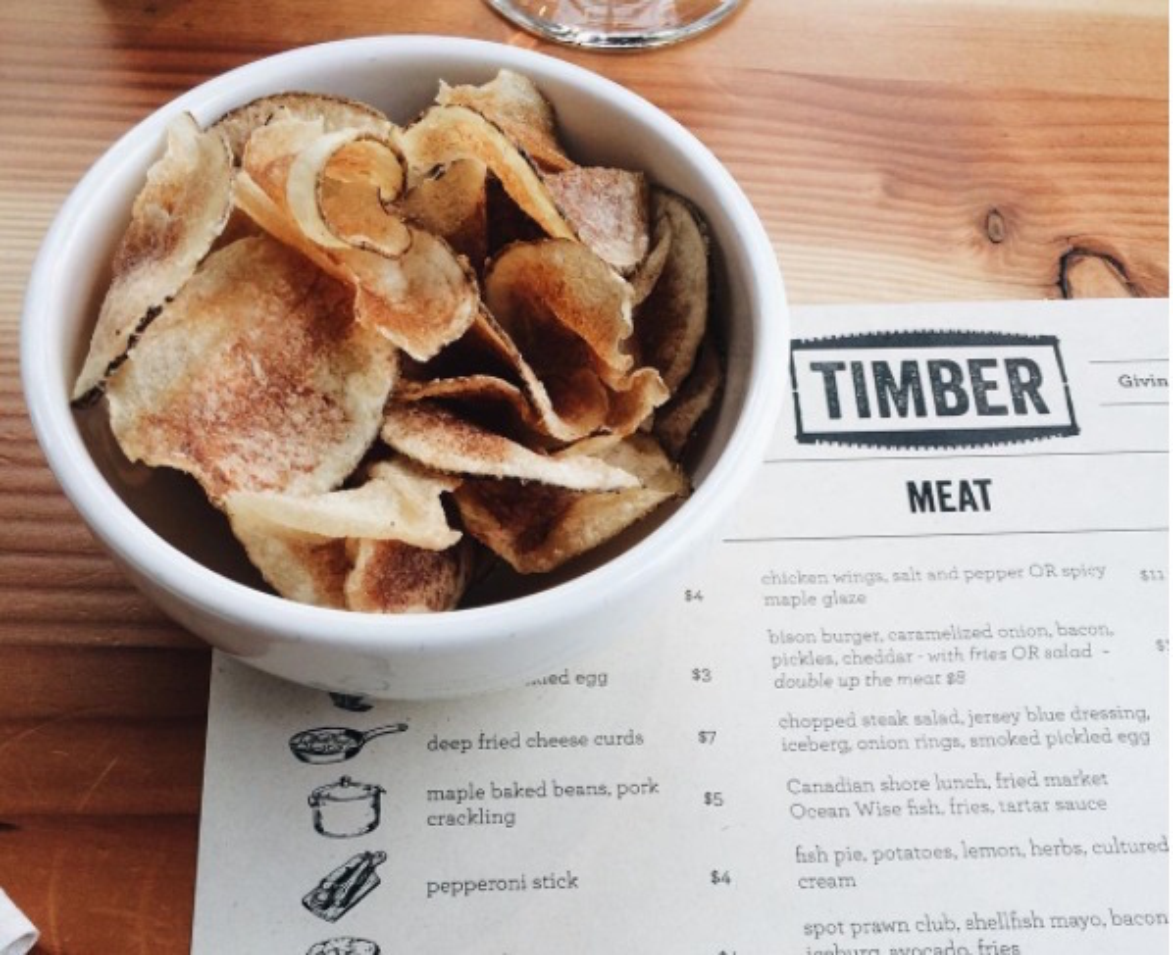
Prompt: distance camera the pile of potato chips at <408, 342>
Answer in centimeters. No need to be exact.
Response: 38

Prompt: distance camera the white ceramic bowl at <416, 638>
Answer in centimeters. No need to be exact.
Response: 36

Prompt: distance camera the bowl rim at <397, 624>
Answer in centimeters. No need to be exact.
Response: 36

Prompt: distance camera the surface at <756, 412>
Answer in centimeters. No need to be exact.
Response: 39

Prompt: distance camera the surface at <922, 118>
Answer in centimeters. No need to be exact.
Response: 55

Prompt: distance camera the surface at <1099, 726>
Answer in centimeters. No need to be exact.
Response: 43

